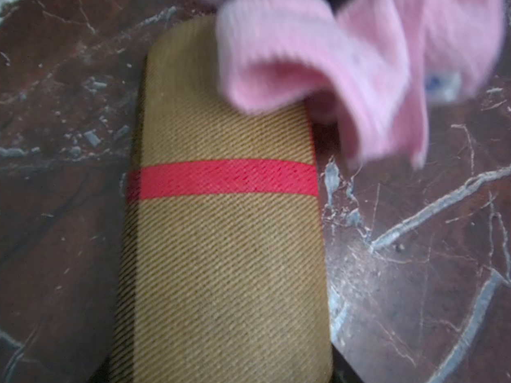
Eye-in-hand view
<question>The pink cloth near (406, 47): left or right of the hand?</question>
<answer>right</answer>
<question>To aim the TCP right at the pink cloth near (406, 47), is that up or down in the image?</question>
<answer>up</answer>
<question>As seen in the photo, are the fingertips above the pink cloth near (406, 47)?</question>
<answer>no</answer>
